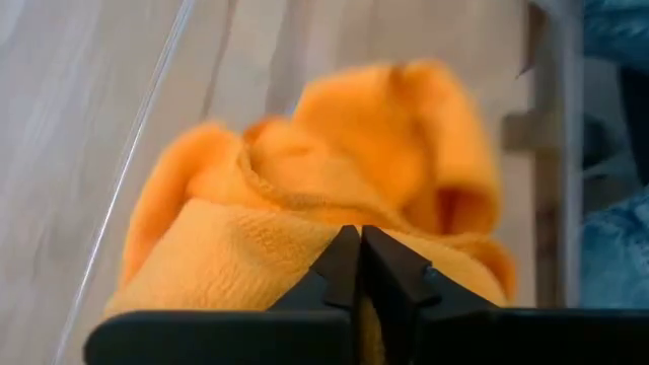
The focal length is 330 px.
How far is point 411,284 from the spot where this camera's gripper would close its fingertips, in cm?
4.5

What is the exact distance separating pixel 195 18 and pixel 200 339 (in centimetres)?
31.1

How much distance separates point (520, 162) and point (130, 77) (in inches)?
12.24

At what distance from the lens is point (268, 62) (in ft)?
0.876

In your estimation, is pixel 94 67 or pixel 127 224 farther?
pixel 94 67

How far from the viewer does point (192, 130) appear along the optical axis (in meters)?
0.251

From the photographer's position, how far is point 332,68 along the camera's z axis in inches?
10.38

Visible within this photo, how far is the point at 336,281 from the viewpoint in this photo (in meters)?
0.067

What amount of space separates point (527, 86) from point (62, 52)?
383 mm

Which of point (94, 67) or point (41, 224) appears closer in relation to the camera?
point (41, 224)

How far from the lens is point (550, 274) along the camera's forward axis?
21.3 centimetres

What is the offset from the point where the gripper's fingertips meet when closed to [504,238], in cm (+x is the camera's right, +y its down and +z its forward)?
(11.1, 1.7, 11.4)

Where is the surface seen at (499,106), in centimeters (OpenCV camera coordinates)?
(13.3, -6.1, 25.1)

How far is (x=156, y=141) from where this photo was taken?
248 millimetres

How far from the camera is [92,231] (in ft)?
0.752

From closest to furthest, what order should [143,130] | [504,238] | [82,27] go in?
[504,238], [143,130], [82,27]

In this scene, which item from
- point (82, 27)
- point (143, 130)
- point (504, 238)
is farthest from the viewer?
point (82, 27)

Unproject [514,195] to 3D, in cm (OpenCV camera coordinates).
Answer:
(13.2, 0.7, 23.0)

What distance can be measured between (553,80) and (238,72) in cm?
24.9

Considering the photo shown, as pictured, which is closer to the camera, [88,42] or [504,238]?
[504,238]

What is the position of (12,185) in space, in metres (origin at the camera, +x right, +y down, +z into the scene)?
(-0.233, -0.001, 0.241)

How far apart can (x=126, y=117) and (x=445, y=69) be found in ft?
0.837

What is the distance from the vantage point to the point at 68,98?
0.261 meters

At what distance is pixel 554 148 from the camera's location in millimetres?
240

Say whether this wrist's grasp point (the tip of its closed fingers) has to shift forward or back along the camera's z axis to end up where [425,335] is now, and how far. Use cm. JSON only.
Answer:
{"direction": "back", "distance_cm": 5.8}

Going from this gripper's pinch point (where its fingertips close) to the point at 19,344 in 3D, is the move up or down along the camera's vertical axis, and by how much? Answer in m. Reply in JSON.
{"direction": "down", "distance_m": 0.082}

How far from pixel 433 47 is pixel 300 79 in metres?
0.112
